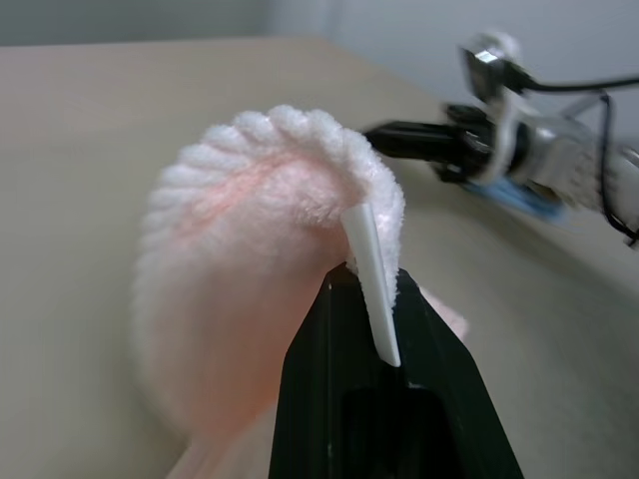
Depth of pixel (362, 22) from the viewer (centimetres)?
88.8 centimetres
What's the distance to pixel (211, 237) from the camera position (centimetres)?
10.8 centimetres
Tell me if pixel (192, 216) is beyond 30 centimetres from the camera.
no
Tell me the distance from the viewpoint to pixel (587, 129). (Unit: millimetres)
331 millimetres
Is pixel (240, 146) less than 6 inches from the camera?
yes
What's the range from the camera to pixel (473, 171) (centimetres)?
35.3 centimetres
